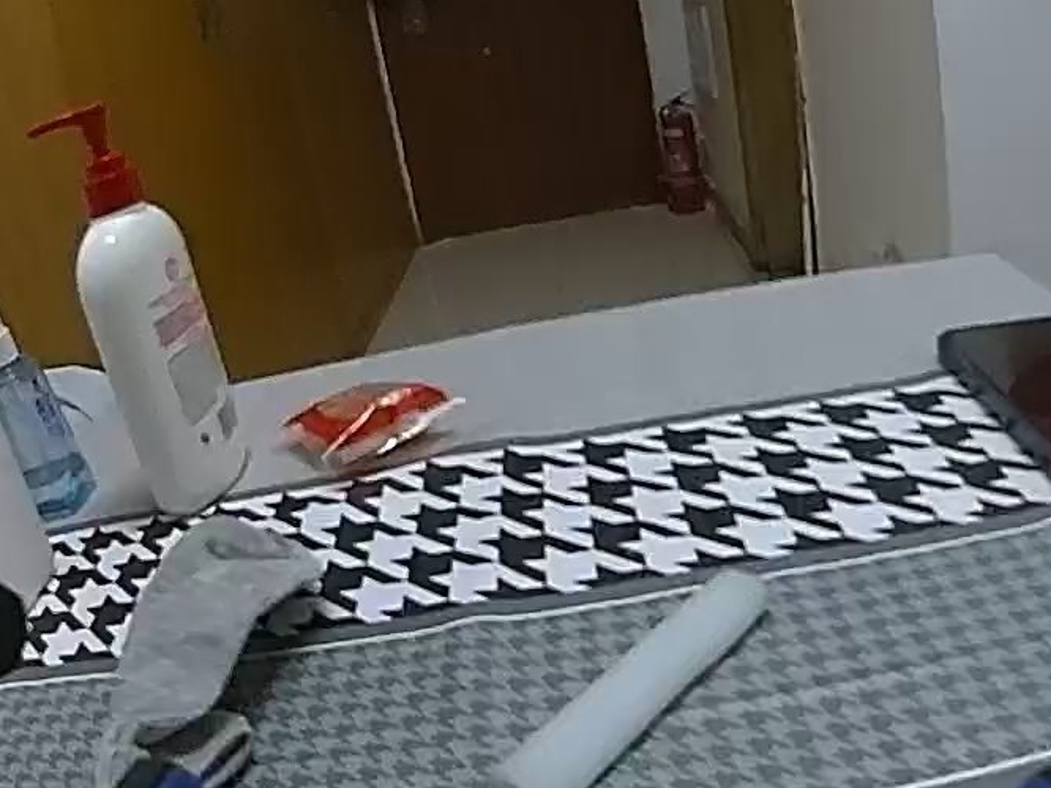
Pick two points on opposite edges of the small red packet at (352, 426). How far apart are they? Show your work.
Real span ≈ 7.5 cm
Edges: (300, 448), (442, 391)
Span in pixels = √((442 − 300)² + (448 − 391)²) = 153 px
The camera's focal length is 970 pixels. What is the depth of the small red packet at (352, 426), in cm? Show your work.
Distance = focal length × real span ÷ span in pixels = 970 × 7.5 ÷ 153 = 47.5 cm
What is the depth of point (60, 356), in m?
1.44
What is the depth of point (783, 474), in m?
0.38
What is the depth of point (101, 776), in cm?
24.1
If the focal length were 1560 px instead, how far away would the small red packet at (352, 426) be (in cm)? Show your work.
Distance = focal length × real span ÷ span in pixels = 1560 × 7.5 ÷ 153 = 76.5 cm
